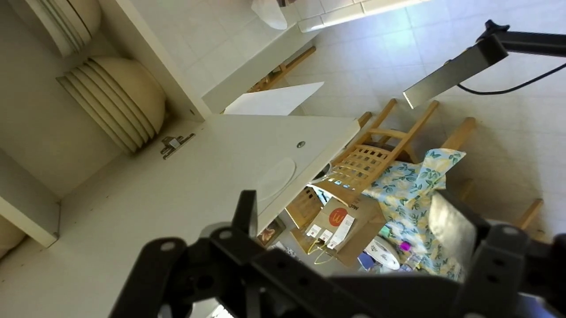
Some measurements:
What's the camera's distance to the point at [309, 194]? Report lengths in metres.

2.818 metres

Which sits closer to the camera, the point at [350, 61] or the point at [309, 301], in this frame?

the point at [309, 301]

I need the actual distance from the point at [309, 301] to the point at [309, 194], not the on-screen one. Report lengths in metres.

2.761 metres

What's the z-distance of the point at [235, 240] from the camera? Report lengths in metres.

0.111 metres

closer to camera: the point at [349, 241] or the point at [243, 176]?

the point at [243, 176]

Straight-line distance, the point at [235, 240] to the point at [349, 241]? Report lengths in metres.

1.914 metres

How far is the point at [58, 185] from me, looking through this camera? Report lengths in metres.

0.718 metres

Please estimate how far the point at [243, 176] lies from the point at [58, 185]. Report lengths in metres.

0.606 metres

